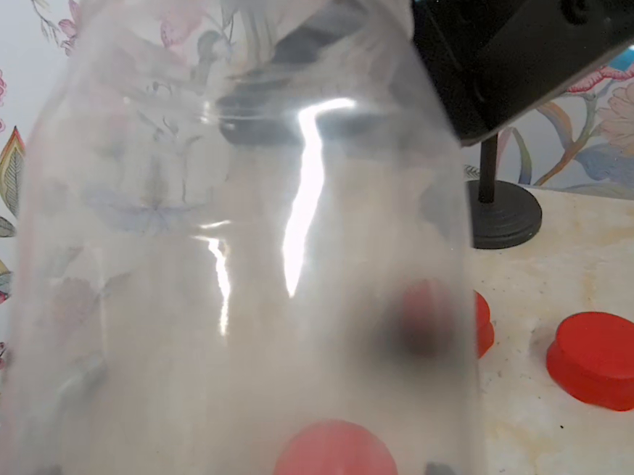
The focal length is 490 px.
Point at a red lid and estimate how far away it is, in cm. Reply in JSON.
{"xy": [603, 355], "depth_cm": 37.2}
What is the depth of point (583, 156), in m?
0.619
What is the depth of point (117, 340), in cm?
6.2
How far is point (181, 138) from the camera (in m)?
0.080
